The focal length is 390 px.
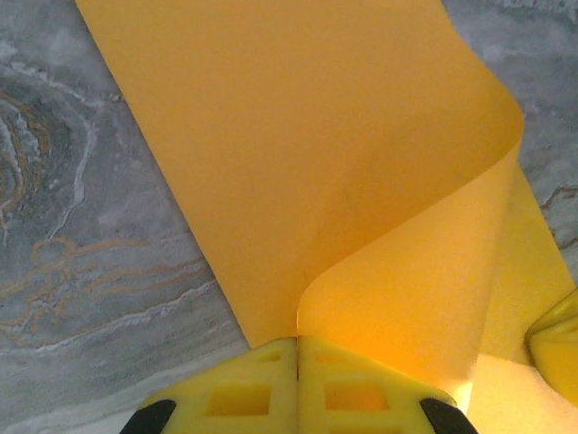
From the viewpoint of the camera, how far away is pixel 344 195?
0.100 m

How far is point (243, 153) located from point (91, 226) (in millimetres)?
41

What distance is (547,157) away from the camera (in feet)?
0.410

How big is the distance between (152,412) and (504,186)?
0.340 feet

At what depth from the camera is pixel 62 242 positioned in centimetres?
9.4

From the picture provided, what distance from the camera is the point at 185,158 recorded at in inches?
3.72

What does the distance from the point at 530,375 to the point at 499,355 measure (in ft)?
0.042

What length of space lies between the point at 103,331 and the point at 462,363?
0.094 meters

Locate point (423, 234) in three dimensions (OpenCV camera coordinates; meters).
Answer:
(0.035, 0.005, 0.102)

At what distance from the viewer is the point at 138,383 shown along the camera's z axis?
96 mm

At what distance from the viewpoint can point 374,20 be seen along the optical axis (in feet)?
0.337

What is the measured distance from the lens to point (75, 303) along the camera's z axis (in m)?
0.094

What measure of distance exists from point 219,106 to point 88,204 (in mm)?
40

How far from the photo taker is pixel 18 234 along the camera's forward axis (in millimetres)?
92

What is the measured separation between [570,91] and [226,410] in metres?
0.142

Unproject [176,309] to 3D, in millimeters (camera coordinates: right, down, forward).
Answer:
(-28, 23, 99)

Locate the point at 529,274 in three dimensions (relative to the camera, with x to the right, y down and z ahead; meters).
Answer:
(0.071, 0.017, 0.115)

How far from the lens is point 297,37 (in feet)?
0.321
